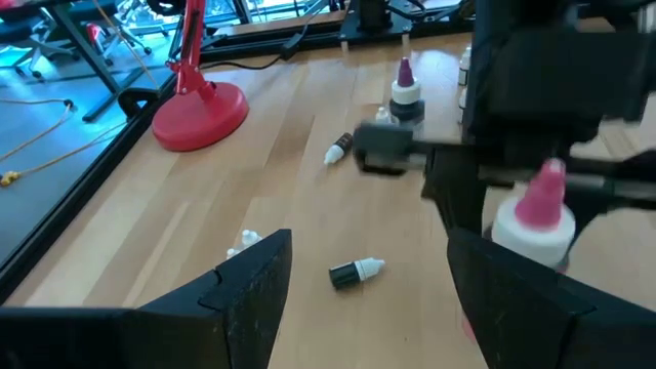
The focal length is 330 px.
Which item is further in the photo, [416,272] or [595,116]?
[416,272]

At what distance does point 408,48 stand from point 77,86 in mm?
3908

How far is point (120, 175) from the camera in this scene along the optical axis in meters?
0.469

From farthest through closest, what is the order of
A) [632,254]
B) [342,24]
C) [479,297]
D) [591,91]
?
1. [342,24]
2. [632,254]
3. [591,91]
4. [479,297]

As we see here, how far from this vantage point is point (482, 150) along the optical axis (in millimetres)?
182

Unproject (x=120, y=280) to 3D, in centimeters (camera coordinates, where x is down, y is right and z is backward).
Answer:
(9.5, -21.7, -33.8)

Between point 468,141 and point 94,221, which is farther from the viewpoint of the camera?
point 94,221

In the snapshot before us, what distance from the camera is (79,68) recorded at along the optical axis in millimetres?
3634

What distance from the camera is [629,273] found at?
9.89 inches

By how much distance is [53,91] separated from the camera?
10.905 feet

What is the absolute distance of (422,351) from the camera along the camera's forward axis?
0.241 meters

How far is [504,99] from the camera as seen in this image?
142 millimetres

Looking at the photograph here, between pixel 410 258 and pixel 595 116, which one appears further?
pixel 410 258

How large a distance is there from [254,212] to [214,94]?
24.7 centimetres

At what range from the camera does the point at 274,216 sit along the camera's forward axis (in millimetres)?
360

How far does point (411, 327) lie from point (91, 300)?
0.310 m

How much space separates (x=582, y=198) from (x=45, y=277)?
0.492 meters

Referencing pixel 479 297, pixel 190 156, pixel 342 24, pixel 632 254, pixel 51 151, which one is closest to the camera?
pixel 479 297

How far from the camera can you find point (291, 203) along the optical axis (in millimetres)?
369

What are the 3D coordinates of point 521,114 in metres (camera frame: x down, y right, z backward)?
(-0.031, 0.080, -0.139)

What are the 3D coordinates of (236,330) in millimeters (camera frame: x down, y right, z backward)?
(29, -19, -66)

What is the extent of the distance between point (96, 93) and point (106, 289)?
3.534 meters

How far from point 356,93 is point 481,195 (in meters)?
0.352
